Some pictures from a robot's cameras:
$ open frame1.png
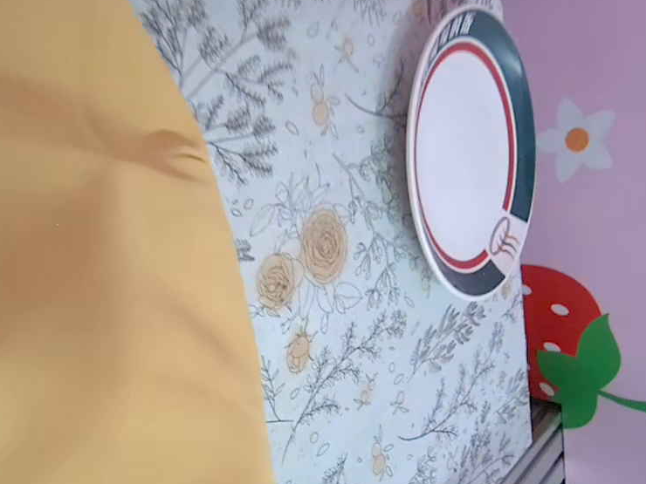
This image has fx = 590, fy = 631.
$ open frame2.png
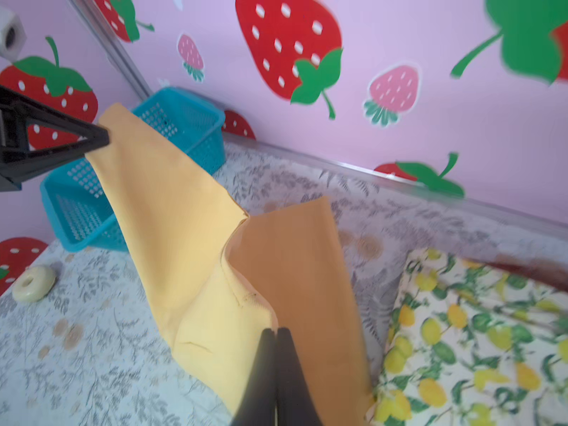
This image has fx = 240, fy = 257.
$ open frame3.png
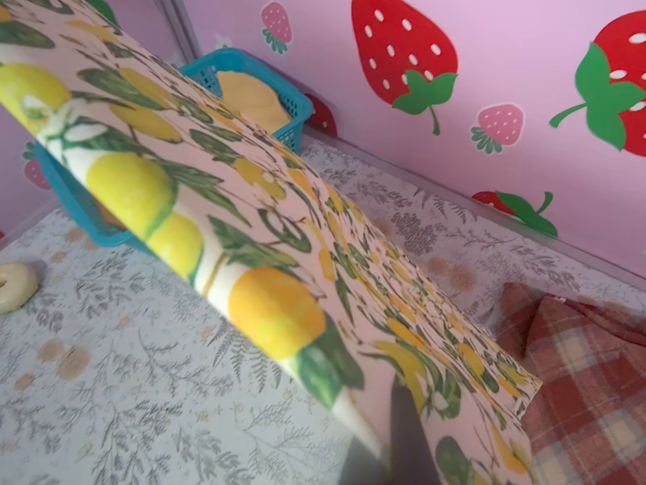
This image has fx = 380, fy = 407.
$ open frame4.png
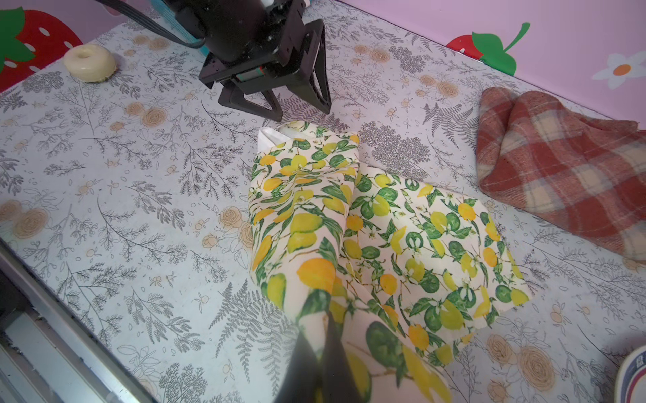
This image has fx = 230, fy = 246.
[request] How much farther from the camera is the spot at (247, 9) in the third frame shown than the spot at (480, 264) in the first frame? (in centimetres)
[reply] 21.5 centimetres.
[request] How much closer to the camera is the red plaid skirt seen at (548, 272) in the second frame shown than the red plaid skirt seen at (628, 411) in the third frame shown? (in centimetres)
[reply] 8.2 centimetres.
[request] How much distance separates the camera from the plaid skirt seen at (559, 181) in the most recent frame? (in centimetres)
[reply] About 31.3 centimetres.
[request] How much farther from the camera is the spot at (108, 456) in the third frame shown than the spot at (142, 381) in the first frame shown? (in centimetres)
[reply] 36.4 centimetres.
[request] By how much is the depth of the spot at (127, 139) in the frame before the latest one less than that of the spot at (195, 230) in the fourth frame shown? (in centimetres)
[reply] 20.4 centimetres.
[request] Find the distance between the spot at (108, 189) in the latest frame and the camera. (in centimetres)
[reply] About 32.0 centimetres.
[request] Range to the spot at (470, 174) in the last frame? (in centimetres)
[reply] About 35.5 centimetres.
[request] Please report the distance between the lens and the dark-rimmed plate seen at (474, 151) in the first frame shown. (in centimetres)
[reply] About 43.7 centimetres.
